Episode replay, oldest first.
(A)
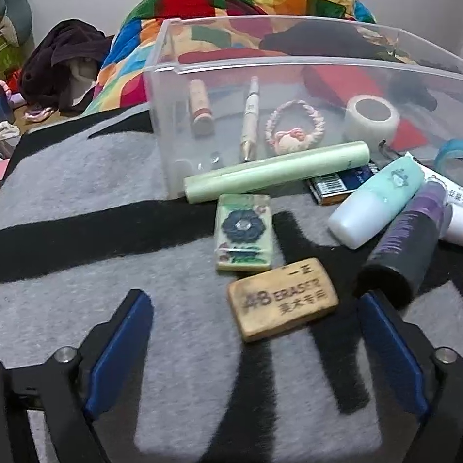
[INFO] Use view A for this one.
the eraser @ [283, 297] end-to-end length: 41 mm.
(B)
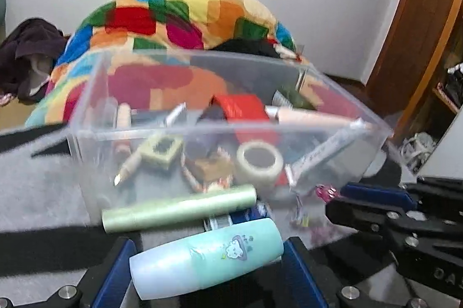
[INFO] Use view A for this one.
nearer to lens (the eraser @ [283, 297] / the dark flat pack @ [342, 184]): The eraser.
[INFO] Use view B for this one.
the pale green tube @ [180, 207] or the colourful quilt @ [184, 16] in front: The pale green tube.
